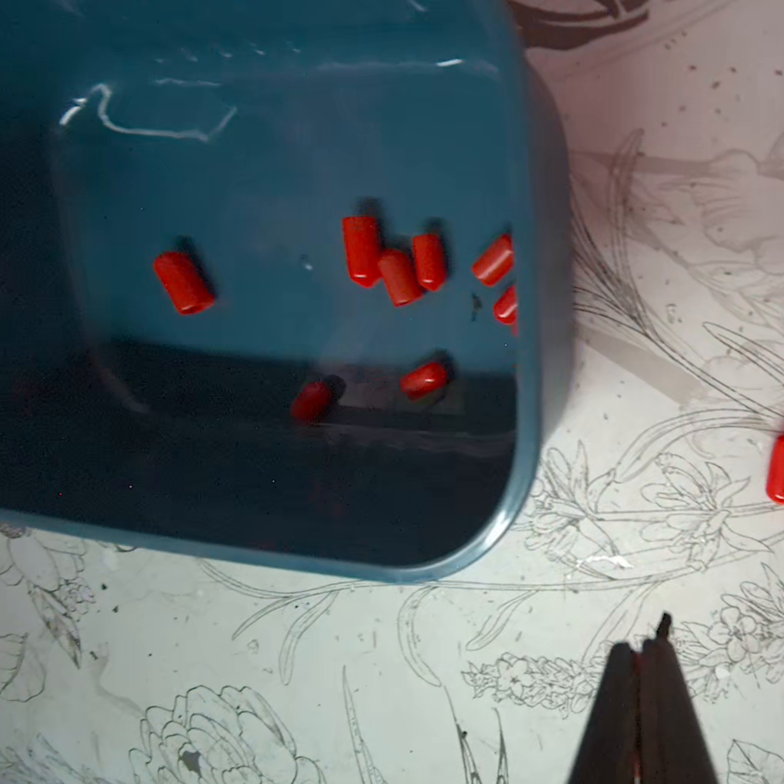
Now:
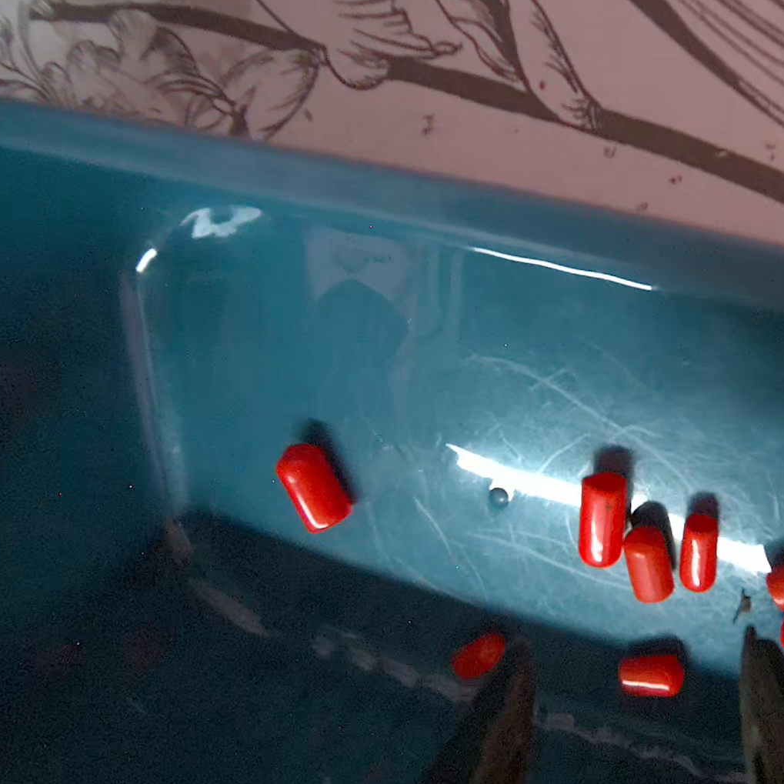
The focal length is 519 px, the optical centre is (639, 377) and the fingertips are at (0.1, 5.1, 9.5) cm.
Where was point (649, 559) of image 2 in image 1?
[393, 266]
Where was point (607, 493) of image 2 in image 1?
[362, 226]
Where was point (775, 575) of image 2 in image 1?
[478, 261]
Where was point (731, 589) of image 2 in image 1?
[463, 292]
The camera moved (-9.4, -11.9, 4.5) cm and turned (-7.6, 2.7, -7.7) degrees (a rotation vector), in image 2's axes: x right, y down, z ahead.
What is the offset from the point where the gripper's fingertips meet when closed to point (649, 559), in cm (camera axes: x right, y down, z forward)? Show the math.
Match in image 1: (393, 266)
Lens distortion: small
Corrected for the turn = (393, 266) rotated by (7.6, -2.7, 7.7) degrees = (374, 151)
Disparity in y = 151 - 559 = -408 px
Pixels from centre = 151 - 377 = -226 px
Depth = (focal length * move down - pixels from centre * move ahead) / disparity = (519 * (-11.9) - (-226) * 4.5) / (-408) = (-6176.1 - (-1017)) / (-408) = -5159.1 / (-408) = 12.6 cm
Right of the camera: about 0.2 cm
Down from the camera: about 4.1 cm
Offset = (right, down, depth) - fingertips = (0.2, 4.1, 12.6) - (0.1, 5.1, 9.5) = (0.1, -1.0, 3.1) cm
Would the fingertips close on that exact spot? no
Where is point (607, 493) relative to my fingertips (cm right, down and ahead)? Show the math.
Match in image 1: (362, 226)
Lens distortion: small
Corrected for the turn = (362, 226) rotated by (7.6, -2.7, 7.7) degrees = (343, 101)
Disparity in y = 101 - 493 = -392 px
Pixels from centre = 101 - 377 = -276 px
Depth = (focal length * move down - pixels from centre * move ahead) / disparity = (519 * (-11.9) - (-276) * 4.5) / (-392) = (-6176.1 - (-1242)) / (-392) = -4934.1 / (-392) = 12.6 cm
Right of the camera: about -0.8 cm
Down from the camera: about 2.6 cm
Offset = (right, down, depth) - fingertips = (-0.8, 2.6, 12.6) - (0.1, 5.1, 9.5) = (-0.9, -2.5, 3.1) cm
Would the fingertips close on that exact spot? no
